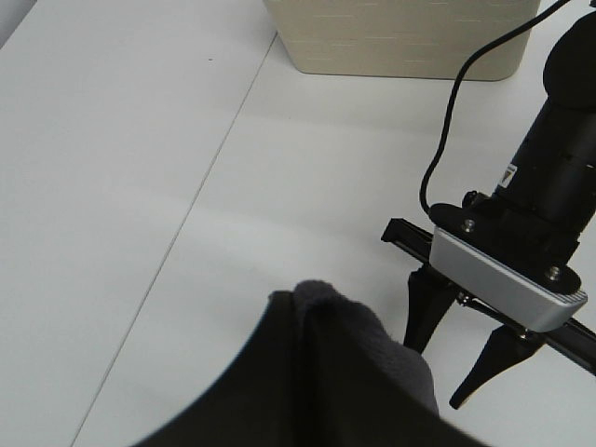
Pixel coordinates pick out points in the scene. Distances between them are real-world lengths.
Calculate the distance from the spot at (347, 160) to the spot at (71, 55). No need to be exact.
Answer: 60 cm
How far from the camera would you say the spot at (347, 160) is? No need to be exact.
Answer: 60 cm
How far off is the spot at (71, 55) from whoever took this picture? No need to be exact.
Answer: 87 cm
What is the direct line distance between the spot at (113, 105) and the spot at (142, 24)? No need to be exact.
Answer: 18 cm
